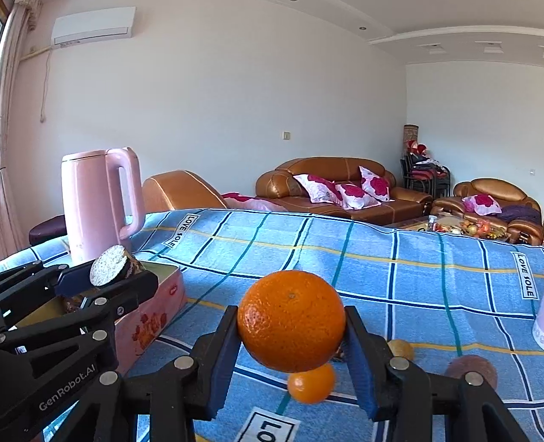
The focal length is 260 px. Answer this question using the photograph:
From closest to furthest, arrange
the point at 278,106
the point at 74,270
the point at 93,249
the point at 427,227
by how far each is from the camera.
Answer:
the point at 74,270 < the point at 93,249 < the point at 427,227 < the point at 278,106

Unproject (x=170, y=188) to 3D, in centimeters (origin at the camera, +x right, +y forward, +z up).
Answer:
(-52.2, 127.3, 17.1)

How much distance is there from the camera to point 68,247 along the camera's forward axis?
45.5 centimetres

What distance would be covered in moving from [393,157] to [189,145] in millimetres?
3137

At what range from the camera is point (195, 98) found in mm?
2224

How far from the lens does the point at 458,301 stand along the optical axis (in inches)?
10.55

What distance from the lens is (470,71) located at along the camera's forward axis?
2740 mm

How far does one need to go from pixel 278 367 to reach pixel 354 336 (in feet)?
0.107

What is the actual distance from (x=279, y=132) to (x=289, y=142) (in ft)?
0.570

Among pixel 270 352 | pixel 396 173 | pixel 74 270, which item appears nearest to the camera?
pixel 270 352

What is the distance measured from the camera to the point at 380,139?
11.815ft

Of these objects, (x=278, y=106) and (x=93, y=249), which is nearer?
(x=93, y=249)

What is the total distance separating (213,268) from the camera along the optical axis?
0.398 metres

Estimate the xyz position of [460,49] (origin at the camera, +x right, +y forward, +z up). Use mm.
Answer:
(2683, 2481, 2648)

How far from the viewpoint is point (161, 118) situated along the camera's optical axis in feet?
6.900

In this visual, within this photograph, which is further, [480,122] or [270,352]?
[480,122]

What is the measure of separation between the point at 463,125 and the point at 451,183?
97.5cm

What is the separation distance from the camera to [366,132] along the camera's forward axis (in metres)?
3.439

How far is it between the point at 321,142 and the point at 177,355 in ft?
10.254

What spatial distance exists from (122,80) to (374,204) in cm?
276.5

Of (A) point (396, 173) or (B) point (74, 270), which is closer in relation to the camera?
(B) point (74, 270)

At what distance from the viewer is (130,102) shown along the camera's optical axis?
1921mm

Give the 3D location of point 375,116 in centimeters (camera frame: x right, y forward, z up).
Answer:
(151.0, 348.0, 159.2)
